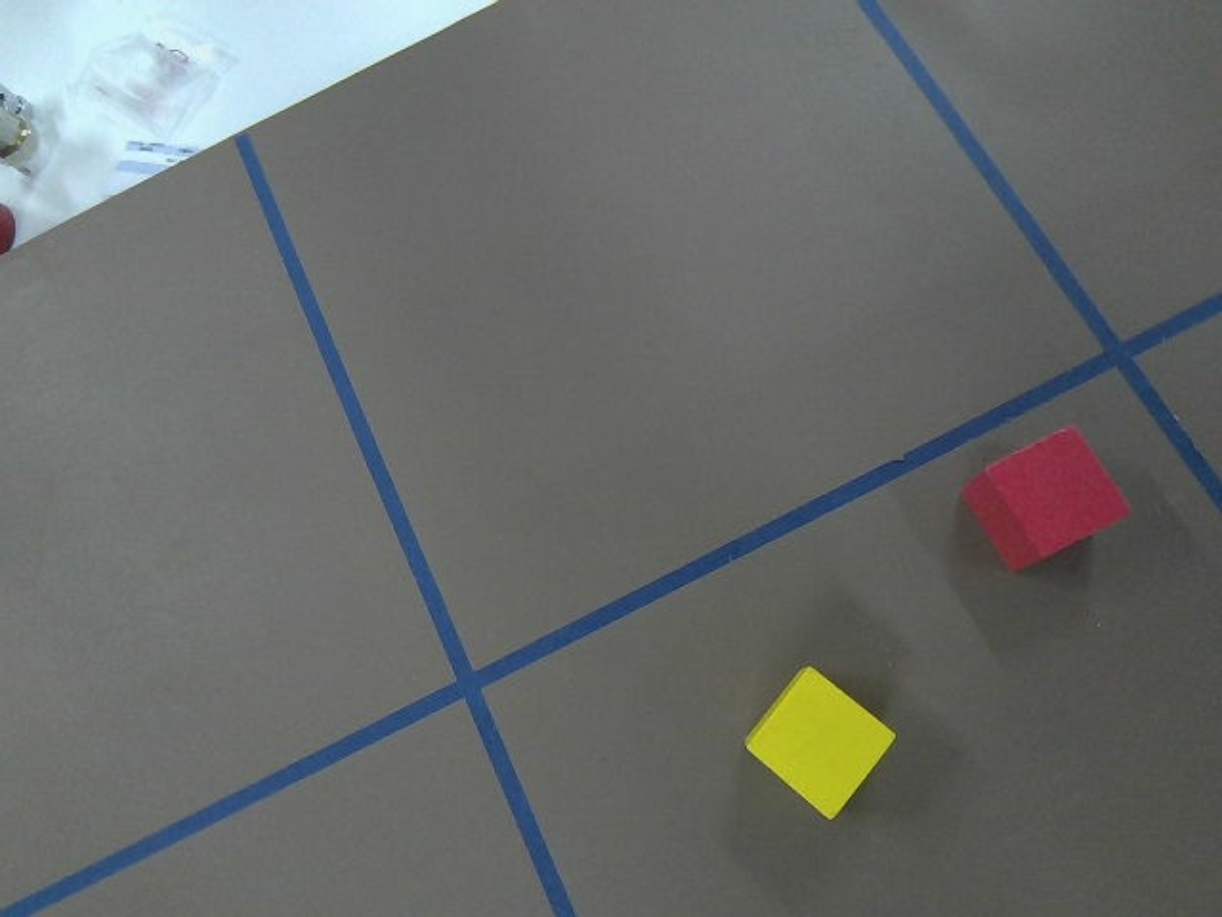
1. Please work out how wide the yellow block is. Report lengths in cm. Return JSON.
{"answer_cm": 5.1}
